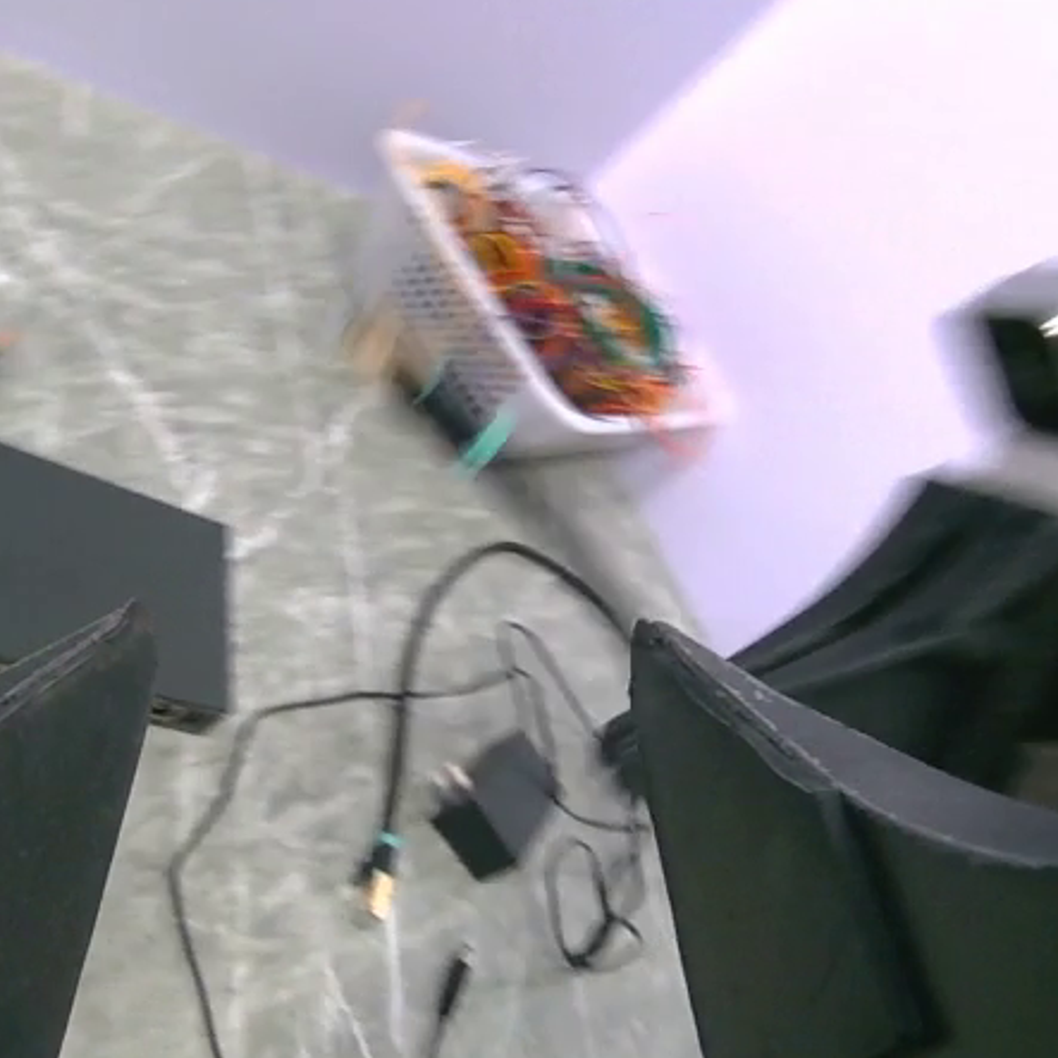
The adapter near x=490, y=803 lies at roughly 18.4 in from the camera.
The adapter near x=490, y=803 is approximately 1.9 in in width.
